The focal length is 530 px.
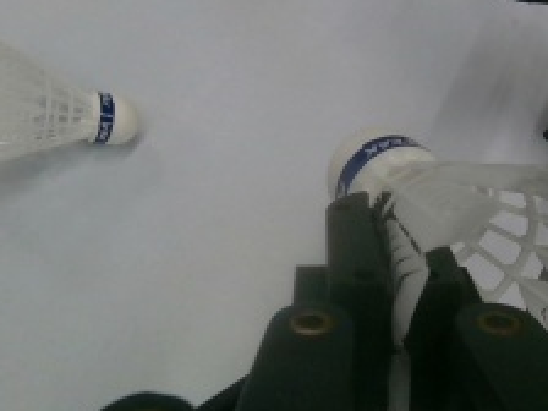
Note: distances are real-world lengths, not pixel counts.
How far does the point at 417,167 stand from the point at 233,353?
0.171m

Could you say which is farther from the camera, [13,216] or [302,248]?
[302,248]

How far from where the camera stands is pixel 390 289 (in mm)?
84

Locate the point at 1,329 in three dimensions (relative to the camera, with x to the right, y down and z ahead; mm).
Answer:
(-119, 55, 245)

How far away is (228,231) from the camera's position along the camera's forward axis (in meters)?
0.292

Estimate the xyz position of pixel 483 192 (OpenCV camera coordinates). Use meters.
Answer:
(0.048, -0.003, 0.118)

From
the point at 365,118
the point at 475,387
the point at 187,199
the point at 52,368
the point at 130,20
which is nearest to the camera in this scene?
the point at 475,387

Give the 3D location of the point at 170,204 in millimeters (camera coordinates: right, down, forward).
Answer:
(-54, -1, 287)

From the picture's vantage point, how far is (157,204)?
0.285 meters

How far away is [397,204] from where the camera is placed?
11.5 centimetres

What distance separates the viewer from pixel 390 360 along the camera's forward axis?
0.273 ft

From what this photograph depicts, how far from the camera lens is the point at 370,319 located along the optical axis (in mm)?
81

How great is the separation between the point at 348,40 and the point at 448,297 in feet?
1.022

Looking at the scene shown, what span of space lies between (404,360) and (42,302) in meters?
0.215

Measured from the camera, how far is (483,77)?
0.394 meters

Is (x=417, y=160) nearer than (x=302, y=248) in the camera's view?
Yes

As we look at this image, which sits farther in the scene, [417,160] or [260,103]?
[260,103]

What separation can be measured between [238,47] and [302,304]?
0.280 metres

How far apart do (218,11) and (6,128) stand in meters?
0.157

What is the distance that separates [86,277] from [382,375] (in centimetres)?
20.9

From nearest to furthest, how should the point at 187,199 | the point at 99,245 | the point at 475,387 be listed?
the point at 475,387 < the point at 99,245 < the point at 187,199

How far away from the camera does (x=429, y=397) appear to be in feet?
0.260

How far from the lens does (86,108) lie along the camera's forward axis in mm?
261
